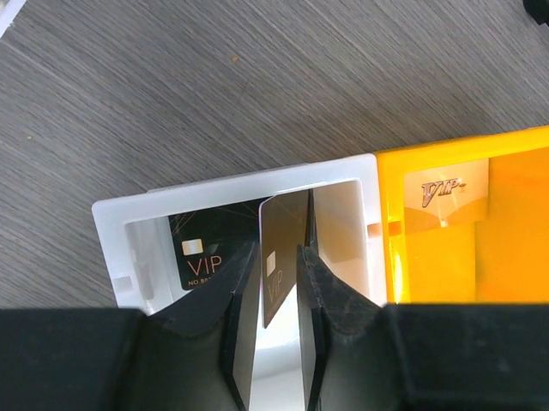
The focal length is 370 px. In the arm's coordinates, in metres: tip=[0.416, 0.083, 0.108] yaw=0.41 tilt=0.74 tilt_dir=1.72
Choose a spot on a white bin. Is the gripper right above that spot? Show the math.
White bin: pixel (118, 231)
Where the gripper would land: (249, 218)
Gap right in the image: about -0.060 m
Gap up in the image: about 0.009 m, after correcting for the viewing angle (in raw pixels, the point is below the landing spot)
Image right, in the arm's axes = (cos(yaw), sin(yaw)) = (cos(0.41), sin(0.41)) = (0.917, 0.399)
Image up, in the arm's axes = (-sin(yaw), cos(yaw)) = (-0.399, 0.917)
Move = gap right * image right + gap up * image up = -0.060 * (0.917, 0.399) + 0.009 * (-0.399, 0.917) = (-0.059, -0.016) m
Goal = tip + move = (0.416, 0.083) + (-0.059, -0.016) = (0.357, 0.067) m
Length of the move = sqrt((-0.059)^2 + (-0.016)^2) = 0.061 m
Lined up (within 0.02 m)? 0.061 >= 0.02, so no
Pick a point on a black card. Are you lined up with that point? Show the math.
Black card: pixel (198, 257)
Where the gripper would land: (249, 218)
Gap right in the image: about -0.030 m
Gap up in the image: about -0.022 m
Image right, in the arm's axes = (cos(yaw), sin(yaw)) = (cos(0.41), sin(0.41)) = (0.917, 0.399)
Image up, in the arm's axes = (-sin(yaw), cos(yaw)) = (-0.399, 0.917)
Move = gap right * image right + gap up * image up = -0.030 * (0.917, 0.399) + (-0.022) * (-0.399, 0.917) = (-0.019, -0.032) m
Goal = tip + move = (0.416, 0.083) + (-0.019, -0.032) = (0.397, 0.051) m
Length of the move = sqrt((-0.019)^2 + (-0.032)^2) = 0.037 m
Lined up (within 0.02 m)? 0.037 >= 0.02, so no
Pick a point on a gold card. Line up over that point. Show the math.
Gold card: pixel (444, 188)
Where the gripper would land: (249, 218)
Gap right in the image: about 0.129 m
Gap up in the image: about 0.015 m
Image right, in the arm's axes = (cos(yaw), sin(yaw)) = (cos(0.41), sin(0.41)) = (0.917, 0.399)
Image up, in the arm's axes = (-sin(yaw), cos(yaw)) = (-0.399, 0.917)
Move = gap right * image right + gap up * image up = 0.129 * (0.917, 0.399) + 0.015 * (-0.399, 0.917) = (0.112, 0.065) m
Goal = tip + move = (0.416, 0.083) + (0.112, 0.065) = (0.528, 0.148) m
Length of the move = sqrt(0.112^2 + 0.065^2) = 0.129 m
Lined up already (within 0.02 m)? 0.129 >= 0.02, so no
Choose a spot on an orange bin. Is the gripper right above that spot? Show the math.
Orange bin: pixel (520, 257)
Where the gripper would land: (249, 218)
Gap right in the image: about 0.171 m
Gap up in the image: about -0.028 m
Image right, in the arm's axes = (cos(yaw), sin(yaw)) = (cos(0.41), sin(0.41)) = (0.917, 0.399)
Image up, in the arm's axes = (-sin(yaw), cos(yaw)) = (-0.399, 0.917)
Move = gap right * image right + gap up * image up = 0.171 * (0.917, 0.399) + (-0.028) * (-0.399, 0.917) = (0.168, 0.043) m
Goal = tip + move = (0.416, 0.083) + (0.168, 0.043) = (0.584, 0.126) m
Length of the move = sqrt(0.168^2 + 0.043^2) = 0.173 m
Lined up (within 0.02 m)? 0.173 >= 0.02, so no
